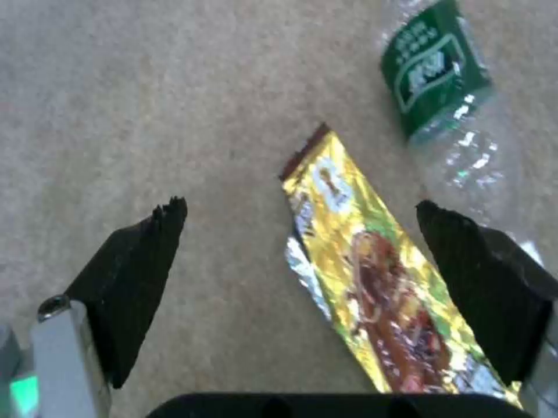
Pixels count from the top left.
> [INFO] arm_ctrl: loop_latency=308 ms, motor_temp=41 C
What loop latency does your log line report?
308 ms
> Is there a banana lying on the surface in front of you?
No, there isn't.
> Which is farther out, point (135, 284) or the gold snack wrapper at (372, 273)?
the gold snack wrapper at (372, 273)
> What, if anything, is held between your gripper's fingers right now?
Nothing is gripped; the fingers are open above a shiny wrapper.
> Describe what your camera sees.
Open black gripper fingers hover over a plain greyish-brown surface with a shiny gold wrapper and a clear plastic bottle with a green label.
